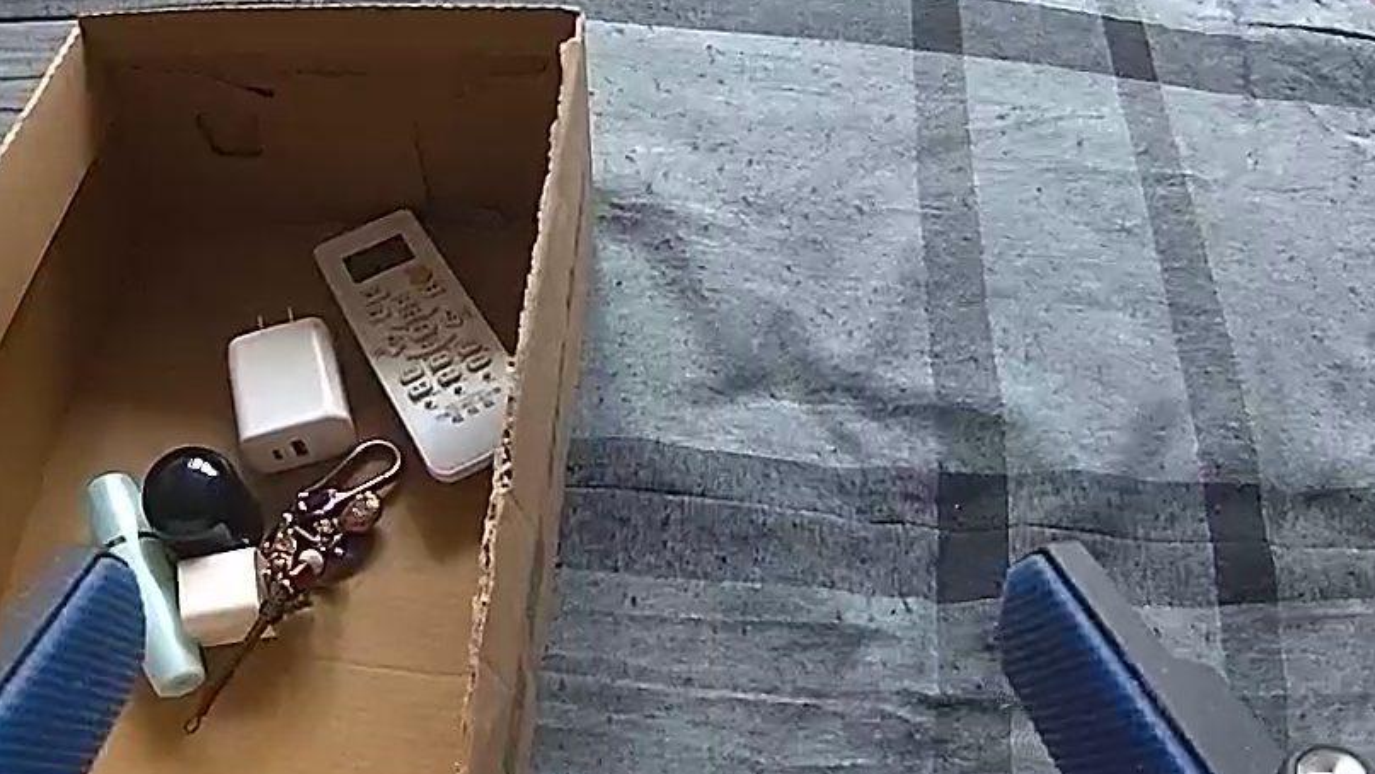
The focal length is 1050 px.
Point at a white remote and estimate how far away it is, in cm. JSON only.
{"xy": [421, 343], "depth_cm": 39.3}
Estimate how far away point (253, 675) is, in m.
0.332
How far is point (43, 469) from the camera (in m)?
0.385
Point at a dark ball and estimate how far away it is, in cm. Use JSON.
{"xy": [195, 488], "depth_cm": 34.0}
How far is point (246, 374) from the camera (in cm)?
38.2
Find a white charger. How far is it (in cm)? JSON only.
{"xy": [285, 391], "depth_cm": 37.6}
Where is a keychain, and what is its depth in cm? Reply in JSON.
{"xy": [327, 522], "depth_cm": 35.7}
